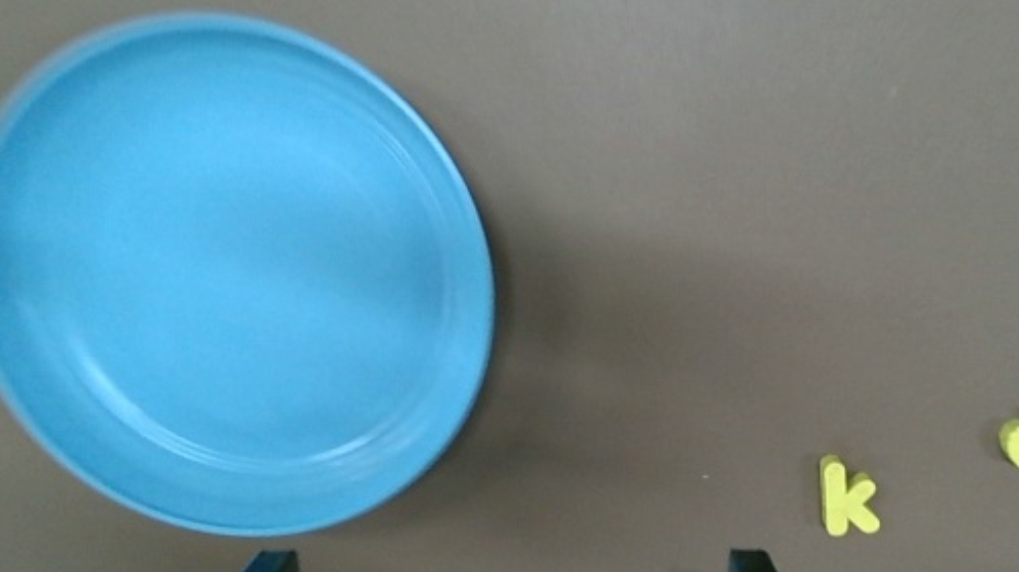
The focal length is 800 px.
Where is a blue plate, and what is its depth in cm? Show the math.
Position in the image: (232, 275)
Opposite edges: (28, 78), (422, 472)
Size in the image = sqrt((422 - 28)^2 + (472 - 78)^2) = 557 px
Physical size ≈ 20.0 cm
Depth = focal length * physical size / size in the image = 800 * 20.0 / 557 = 28.7 cm
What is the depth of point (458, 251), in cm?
29.8
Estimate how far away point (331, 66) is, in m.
0.282
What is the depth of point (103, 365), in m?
0.319
